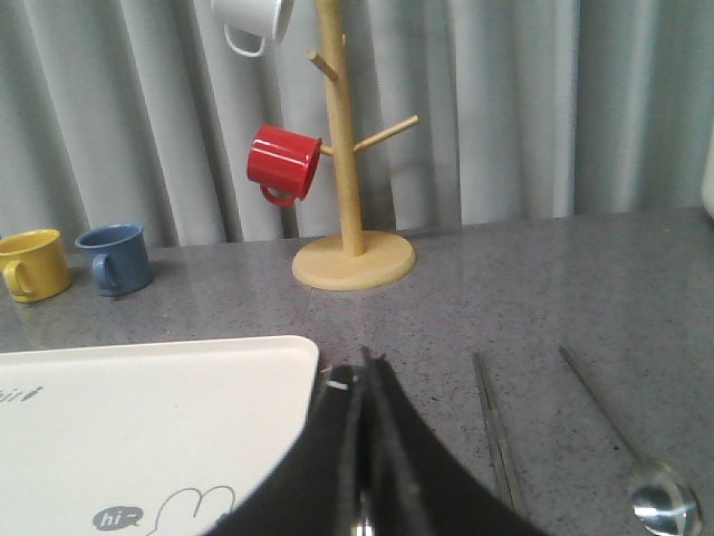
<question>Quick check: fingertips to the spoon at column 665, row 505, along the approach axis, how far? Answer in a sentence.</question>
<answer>The along-axis distance from the fingertips to the spoon at column 665, row 505 works out to 146 mm.</answer>
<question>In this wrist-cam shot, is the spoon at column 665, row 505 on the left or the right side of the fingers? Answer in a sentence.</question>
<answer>Compared with the jaws, the spoon at column 665, row 505 is off to the right.</answer>
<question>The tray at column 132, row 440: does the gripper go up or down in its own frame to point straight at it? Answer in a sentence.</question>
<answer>To aim directly at the tray at column 132, row 440, the end effector must shift, in its own frame, down.</answer>
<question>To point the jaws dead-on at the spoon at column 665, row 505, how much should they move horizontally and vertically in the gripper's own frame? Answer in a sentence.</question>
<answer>The sideways and vertical offset from the gripper's axis to the spoon at column 665, row 505 is 171 mm to the right and 170 mm down.</answer>
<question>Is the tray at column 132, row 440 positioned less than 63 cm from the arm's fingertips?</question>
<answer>yep</answer>
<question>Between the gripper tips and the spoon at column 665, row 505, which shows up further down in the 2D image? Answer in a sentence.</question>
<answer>In the 2D image, the spoon at column 665, row 505 appears further down.</answer>
